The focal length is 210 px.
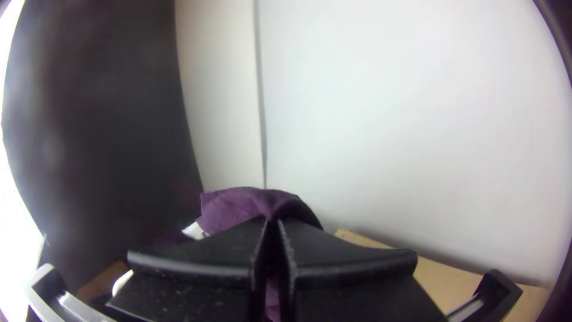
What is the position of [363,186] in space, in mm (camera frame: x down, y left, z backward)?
(70, -292, -609)

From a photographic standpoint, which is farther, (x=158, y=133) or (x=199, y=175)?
(x=199, y=175)

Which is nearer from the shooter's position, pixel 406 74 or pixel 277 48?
pixel 406 74

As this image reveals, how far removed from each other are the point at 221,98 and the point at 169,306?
0.913 metres

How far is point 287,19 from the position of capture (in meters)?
0.529

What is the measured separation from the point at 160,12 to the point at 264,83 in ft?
2.406

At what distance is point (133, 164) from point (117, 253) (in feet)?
1.679

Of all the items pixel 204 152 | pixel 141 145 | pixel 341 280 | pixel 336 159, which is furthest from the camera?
pixel 204 152

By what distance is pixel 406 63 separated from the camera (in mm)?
387

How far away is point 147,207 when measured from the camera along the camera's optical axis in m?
0.980

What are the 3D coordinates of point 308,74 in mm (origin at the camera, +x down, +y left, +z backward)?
(-275, -112, -579)

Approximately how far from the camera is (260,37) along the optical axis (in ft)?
2.014

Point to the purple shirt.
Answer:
(233, 207)

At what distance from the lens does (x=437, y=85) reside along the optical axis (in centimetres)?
35.5

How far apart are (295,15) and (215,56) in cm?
41.0

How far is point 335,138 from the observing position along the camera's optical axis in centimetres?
61.1

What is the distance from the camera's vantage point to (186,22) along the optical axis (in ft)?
2.579

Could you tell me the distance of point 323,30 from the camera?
1.590 feet
